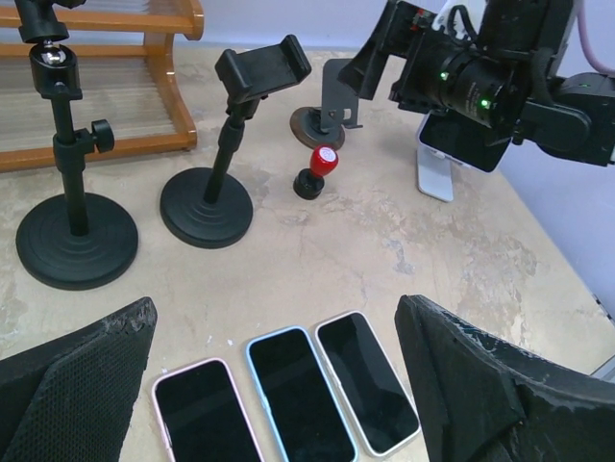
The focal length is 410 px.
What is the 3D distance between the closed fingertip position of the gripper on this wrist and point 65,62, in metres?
0.233

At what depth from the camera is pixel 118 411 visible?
0.384 ft

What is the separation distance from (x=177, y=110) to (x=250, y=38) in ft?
0.930

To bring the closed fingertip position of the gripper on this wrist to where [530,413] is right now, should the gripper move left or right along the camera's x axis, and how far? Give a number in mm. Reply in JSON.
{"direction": "right", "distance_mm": 47}

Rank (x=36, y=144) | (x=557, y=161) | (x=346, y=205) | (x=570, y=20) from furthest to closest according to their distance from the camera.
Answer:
(x=557, y=161)
(x=346, y=205)
(x=36, y=144)
(x=570, y=20)

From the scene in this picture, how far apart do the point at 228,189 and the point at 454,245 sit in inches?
14.12

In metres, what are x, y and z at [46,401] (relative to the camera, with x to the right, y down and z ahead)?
(-0.054, 0.035, 0.084)

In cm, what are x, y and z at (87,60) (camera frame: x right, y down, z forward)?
(-30.0, -23.3, 56.0)

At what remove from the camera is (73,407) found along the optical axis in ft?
0.308

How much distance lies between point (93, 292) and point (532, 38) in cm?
45.8

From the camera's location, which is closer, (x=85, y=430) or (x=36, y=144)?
(x=85, y=430)

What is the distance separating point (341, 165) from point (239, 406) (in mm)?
388

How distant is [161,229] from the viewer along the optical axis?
0.473 metres

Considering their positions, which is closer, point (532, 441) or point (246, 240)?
point (532, 441)

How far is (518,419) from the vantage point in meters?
0.076

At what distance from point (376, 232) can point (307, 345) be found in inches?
8.39

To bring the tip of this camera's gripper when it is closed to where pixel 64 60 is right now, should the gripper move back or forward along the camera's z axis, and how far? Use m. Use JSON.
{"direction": "forward", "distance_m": 0.117}

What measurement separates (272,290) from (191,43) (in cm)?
43.7

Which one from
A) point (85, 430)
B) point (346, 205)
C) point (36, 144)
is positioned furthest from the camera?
point (346, 205)

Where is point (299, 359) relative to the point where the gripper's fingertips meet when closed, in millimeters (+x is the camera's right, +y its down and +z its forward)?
(-1, 111, 293)

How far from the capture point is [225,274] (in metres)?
0.473

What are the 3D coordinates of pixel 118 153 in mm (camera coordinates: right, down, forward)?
(-226, -93, 492)

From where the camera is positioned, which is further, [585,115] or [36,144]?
[36,144]

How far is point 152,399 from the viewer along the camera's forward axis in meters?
0.372

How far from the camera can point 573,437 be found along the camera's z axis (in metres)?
0.060

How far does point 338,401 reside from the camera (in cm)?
43.6

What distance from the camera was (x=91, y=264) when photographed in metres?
0.407
